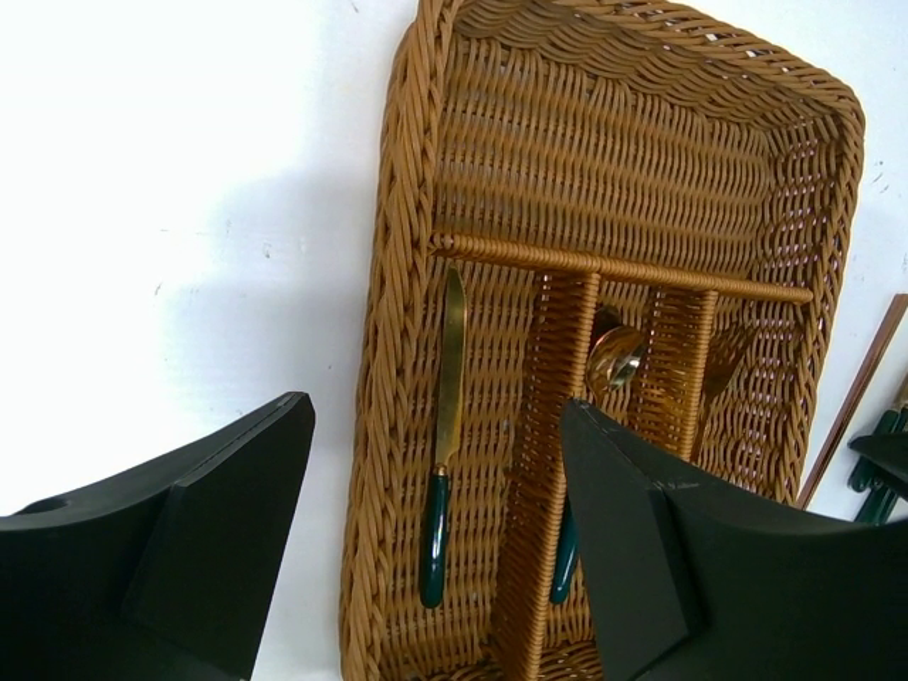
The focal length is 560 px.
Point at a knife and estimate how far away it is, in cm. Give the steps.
Position in the image: (456, 301)
Edges: (429, 608), (461, 281)
Span in the image = sqrt((461 - 429)^2 + (608 - 281)^2) = 329 px
Actual span: about 18.7 cm
Depth = focal length * actual span / span in the image = 560 * 18.7 / 329 = 31.8 cm
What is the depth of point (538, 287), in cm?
32.1
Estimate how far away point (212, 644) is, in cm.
9.2
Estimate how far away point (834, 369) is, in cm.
46.3
